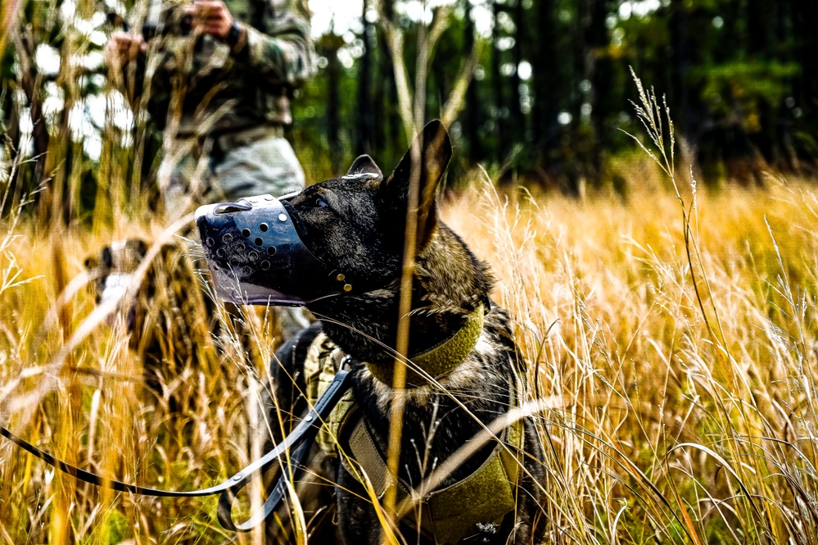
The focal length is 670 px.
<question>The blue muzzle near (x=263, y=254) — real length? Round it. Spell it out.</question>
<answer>six inches</answer>
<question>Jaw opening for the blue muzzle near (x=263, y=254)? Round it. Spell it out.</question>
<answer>four inches</answer>
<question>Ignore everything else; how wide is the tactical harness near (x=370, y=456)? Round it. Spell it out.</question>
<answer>ten inches</answer>
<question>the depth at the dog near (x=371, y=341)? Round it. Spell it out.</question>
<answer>twenty-eight inches</answer>
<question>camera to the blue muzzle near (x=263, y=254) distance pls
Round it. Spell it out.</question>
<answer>twenty-six inches</answer>
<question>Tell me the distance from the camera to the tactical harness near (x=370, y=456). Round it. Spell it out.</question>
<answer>twenty-eight inches</answer>
